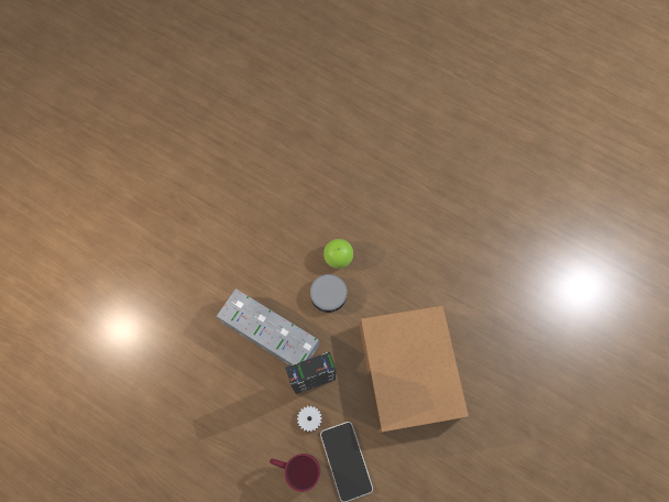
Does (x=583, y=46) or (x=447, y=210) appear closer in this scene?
(x=447, y=210)

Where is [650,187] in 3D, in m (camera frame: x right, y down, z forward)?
(0.801, -0.160, 1.438)

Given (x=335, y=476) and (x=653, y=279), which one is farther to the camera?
(x=653, y=279)

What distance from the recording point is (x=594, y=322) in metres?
1.322

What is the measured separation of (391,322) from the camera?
49.10 inches

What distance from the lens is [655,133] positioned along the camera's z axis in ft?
4.886

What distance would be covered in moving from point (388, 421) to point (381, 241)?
426mm

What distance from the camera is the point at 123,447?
4.014ft

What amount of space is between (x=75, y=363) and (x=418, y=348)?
763 mm

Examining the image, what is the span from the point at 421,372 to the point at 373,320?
0.493 feet

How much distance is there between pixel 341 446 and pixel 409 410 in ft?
0.556

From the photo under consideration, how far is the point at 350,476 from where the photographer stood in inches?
47.28

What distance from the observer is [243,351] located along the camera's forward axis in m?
1.293

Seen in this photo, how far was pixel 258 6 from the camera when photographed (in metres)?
1.612

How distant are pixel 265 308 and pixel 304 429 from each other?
0.272 metres

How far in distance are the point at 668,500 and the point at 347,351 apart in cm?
74.5

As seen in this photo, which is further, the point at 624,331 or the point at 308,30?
the point at 308,30

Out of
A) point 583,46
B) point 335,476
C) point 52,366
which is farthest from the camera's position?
point 583,46

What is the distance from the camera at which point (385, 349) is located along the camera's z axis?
4.026 ft

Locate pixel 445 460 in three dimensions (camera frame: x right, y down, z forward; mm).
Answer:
(237, 449, 1220)

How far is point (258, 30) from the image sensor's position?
1.584 m

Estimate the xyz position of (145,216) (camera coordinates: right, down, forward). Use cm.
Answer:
(-46.1, -8.4, 139.9)

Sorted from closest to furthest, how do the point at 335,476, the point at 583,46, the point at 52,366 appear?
the point at 335,476 → the point at 52,366 → the point at 583,46
